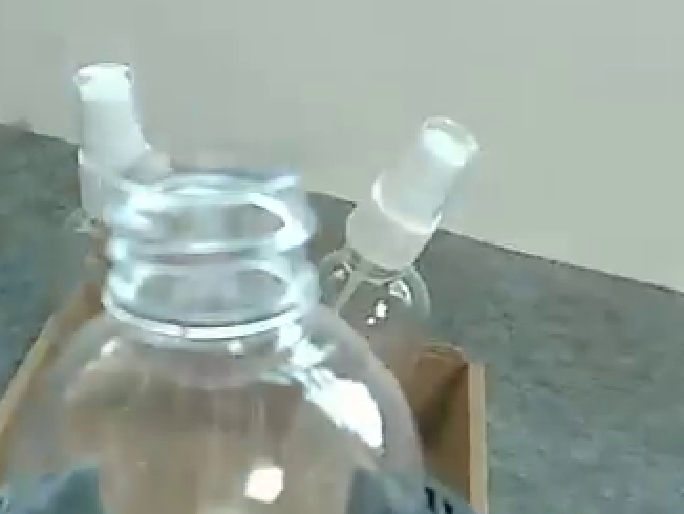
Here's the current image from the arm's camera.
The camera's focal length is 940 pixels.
In this picture, how far from the camera is pixel [131, 170] in mm? Answer: ~269 millimetres
Estimate the distance from the camera to pixel [43, 340]. I need it in mm. Answer: ~312 millimetres
Looking at this photo, what's the depth of pixel [250, 34] in mm? Answer: ~455 millimetres
How far is pixel [131, 170] located from pixel [670, 361] in mm? Answer: ~272 millimetres
Pixel [682, 116]: more than 1000 millimetres from the lens or not? Yes or no? Answer: no
What's the camera's distance to pixel [47, 38] in mm? Answer: ~479 millimetres
Report the depth value at pixel [670, 361]. I need it in mm. Answer: ~432 millimetres
